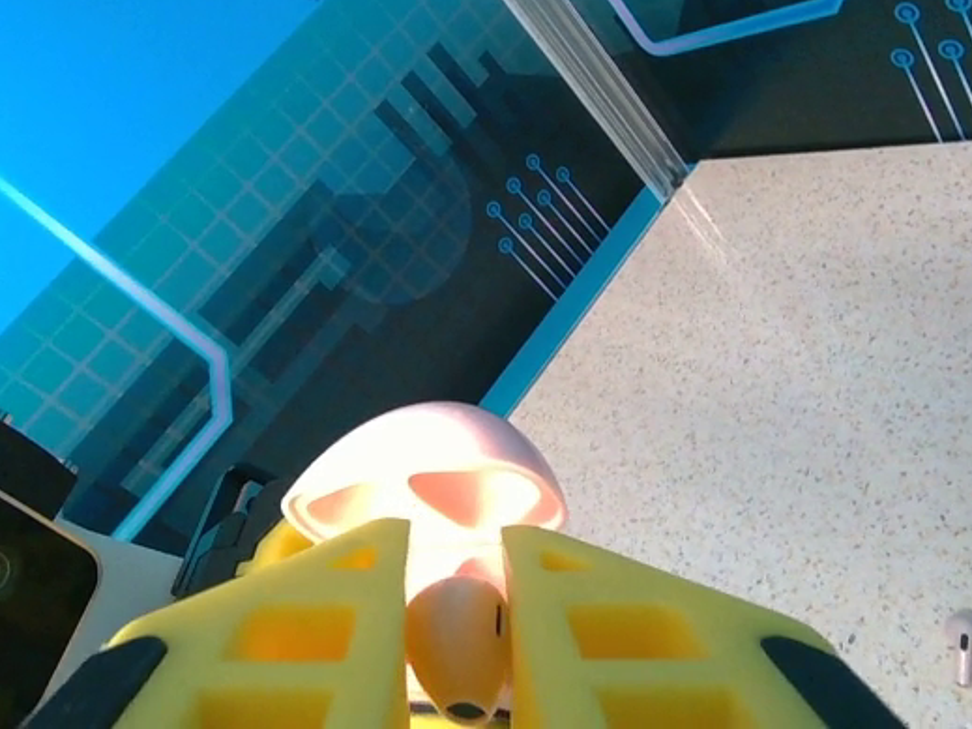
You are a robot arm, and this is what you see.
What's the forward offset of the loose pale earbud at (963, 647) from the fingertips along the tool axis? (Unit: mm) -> 178 mm.
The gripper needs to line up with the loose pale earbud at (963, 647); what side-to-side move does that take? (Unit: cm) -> 25.4 cm right.
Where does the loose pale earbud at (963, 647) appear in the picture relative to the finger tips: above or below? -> Below.
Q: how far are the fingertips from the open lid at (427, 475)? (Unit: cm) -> 1.7 cm.
